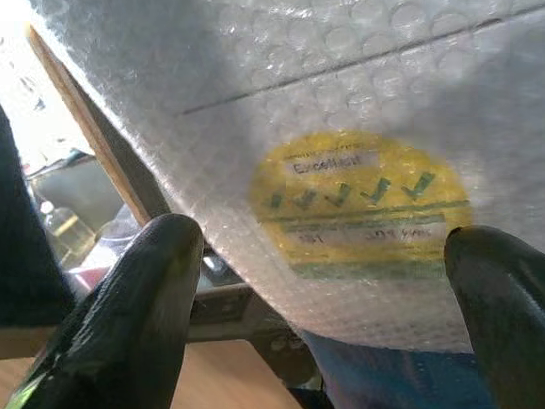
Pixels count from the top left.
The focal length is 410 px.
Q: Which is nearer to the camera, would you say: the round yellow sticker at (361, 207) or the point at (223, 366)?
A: the round yellow sticker at (361, 207)
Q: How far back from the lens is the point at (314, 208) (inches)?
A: About 6.0 inches from the camera.
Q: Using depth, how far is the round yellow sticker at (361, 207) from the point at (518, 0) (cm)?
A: It comes to 7.7 centimetres.
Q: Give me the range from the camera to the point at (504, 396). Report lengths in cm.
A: I'd say 7.6 centimetres.
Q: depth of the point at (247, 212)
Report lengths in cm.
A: 16.7 centimetres from the camera.
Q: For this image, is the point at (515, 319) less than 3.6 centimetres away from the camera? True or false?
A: false
